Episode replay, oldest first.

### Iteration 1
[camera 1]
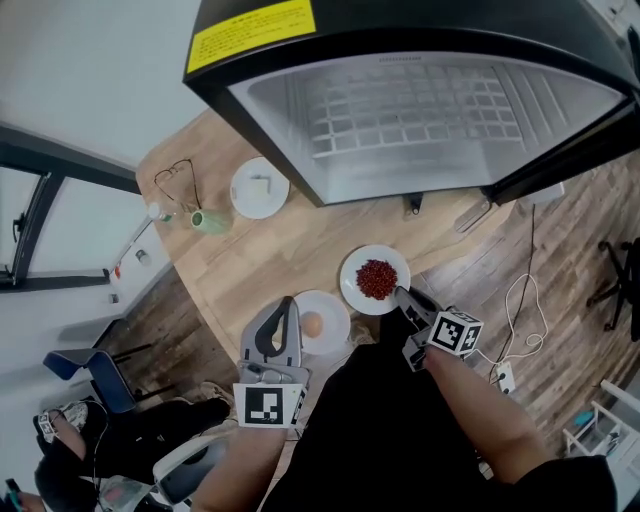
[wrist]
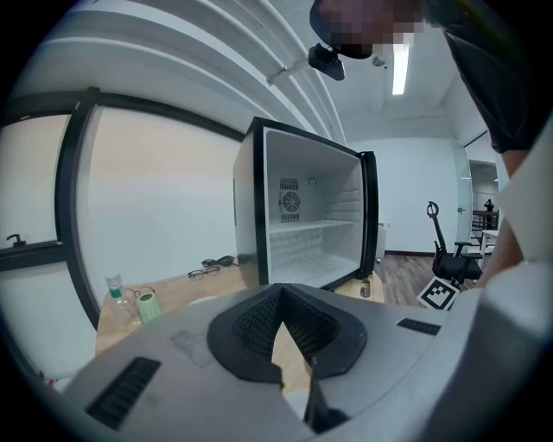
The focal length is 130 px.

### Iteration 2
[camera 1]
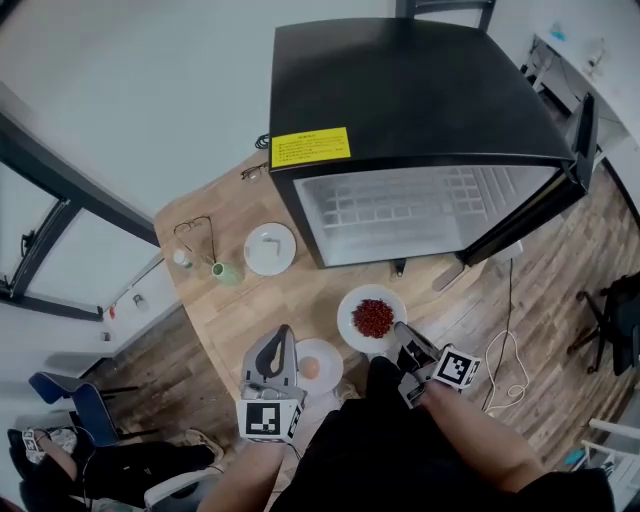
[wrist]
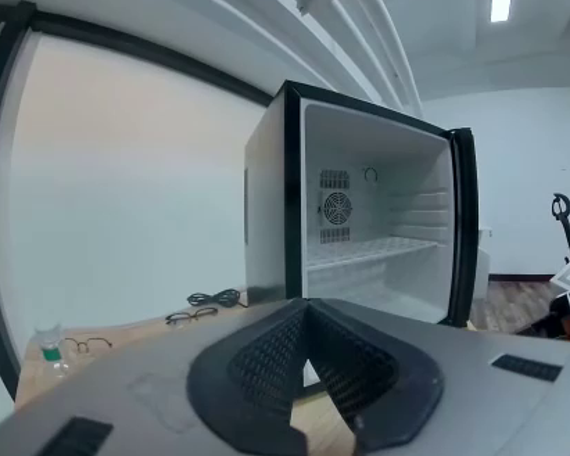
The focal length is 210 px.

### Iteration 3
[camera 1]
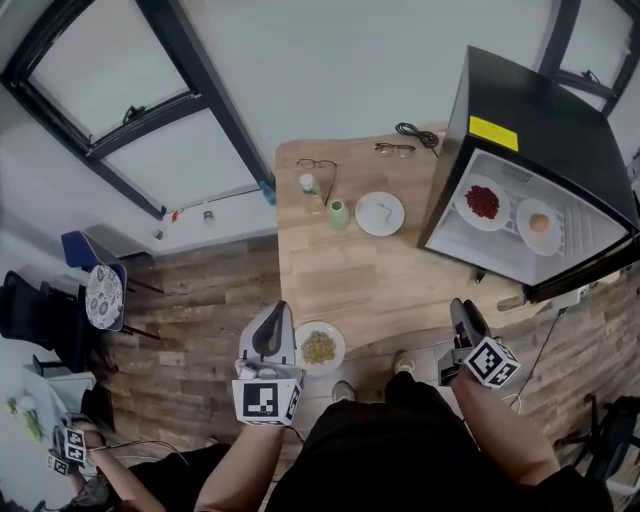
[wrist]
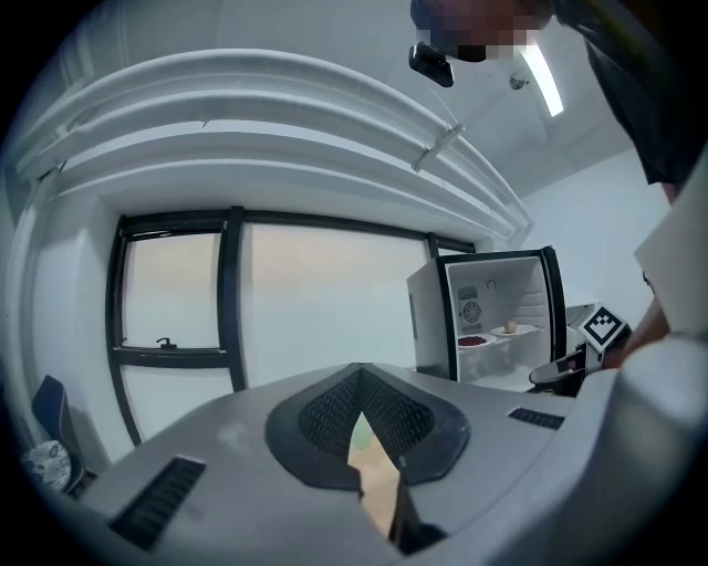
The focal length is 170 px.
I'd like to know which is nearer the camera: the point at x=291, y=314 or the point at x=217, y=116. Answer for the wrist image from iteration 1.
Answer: point at x=291, y=314
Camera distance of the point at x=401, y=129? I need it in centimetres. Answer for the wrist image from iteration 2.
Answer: 31.9
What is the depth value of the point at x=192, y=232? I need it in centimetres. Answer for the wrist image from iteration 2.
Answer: 95.1
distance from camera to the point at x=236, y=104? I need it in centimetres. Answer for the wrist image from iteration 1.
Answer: 72.2
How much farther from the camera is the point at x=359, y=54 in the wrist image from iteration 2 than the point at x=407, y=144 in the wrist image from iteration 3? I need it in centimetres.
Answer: 18.0
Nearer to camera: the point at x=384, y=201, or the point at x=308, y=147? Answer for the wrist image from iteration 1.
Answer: point at x=308, y=147
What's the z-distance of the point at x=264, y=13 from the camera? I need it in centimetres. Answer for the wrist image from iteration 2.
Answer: 69.9
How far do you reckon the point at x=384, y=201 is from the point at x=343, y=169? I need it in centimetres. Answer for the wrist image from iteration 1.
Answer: 249.4
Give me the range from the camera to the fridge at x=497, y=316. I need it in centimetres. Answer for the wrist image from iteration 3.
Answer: 55.6
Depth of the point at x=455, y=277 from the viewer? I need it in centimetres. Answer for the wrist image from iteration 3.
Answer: 59.2
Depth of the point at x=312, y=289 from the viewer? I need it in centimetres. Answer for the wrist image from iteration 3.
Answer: 105.5
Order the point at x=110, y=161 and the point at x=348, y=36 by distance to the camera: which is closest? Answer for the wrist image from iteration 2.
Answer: point at x=110, y=161
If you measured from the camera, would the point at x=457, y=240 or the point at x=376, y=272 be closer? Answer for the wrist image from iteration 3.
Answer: point at x=376, y=272
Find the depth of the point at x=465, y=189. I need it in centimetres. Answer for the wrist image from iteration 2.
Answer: 36.2
